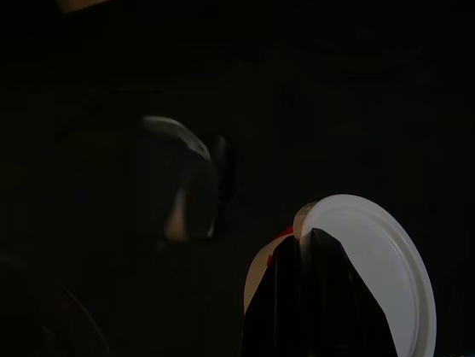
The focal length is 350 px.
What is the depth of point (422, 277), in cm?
13.3
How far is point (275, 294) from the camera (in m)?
0.078
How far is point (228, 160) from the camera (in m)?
0.614
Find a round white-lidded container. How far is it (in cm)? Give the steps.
Location: (383, 284)
Endpoints: (321, 201), (434, 347)
Apparent size = sqrt((434 - 321)^2 + (347 - 201)^2) = 185 px
Real size: about 6.9 cm
Depth = focal length * real size / apparent size = 350 * 6.9 / 185 = 13.1 cm
